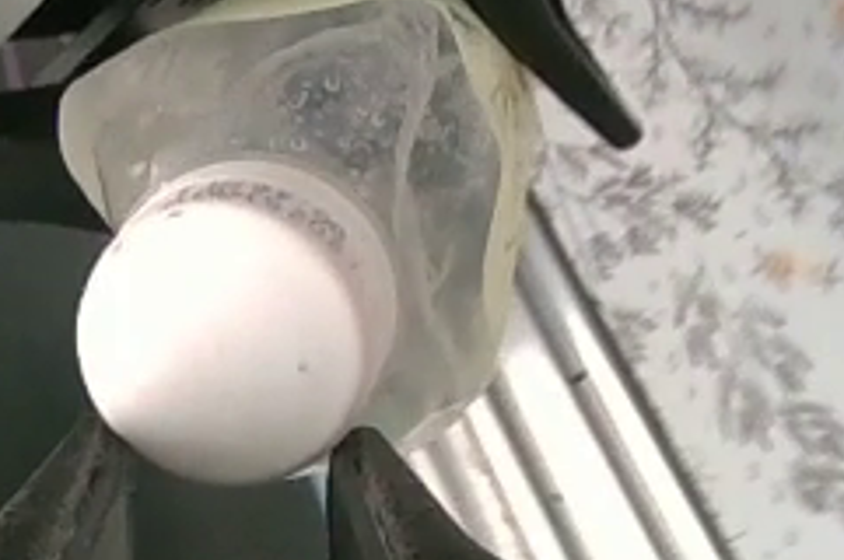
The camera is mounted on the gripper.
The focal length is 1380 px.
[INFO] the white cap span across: 2.9 cm.
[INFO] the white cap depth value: 13.3 cm.
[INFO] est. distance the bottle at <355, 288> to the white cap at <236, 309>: 1.3 cm.
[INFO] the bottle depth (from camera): 13.8 cm.
